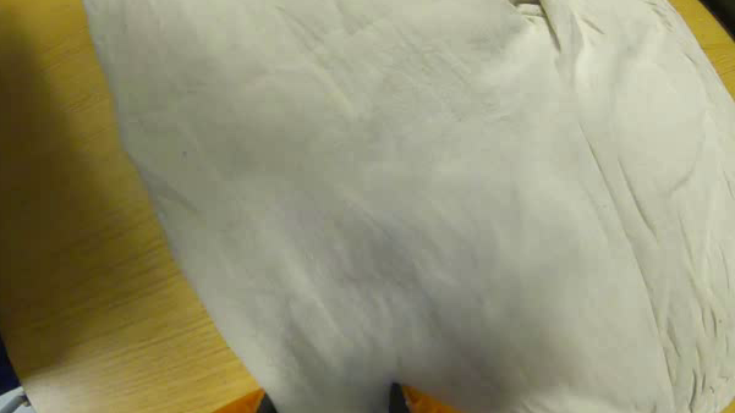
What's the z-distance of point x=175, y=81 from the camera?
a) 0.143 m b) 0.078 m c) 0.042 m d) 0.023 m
a
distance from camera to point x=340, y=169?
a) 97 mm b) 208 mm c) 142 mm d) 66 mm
c
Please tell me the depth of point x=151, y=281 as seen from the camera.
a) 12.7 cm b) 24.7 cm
a
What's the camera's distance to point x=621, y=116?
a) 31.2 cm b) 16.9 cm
b
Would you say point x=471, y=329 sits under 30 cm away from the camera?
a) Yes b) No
a
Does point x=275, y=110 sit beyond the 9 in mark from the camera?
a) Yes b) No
b
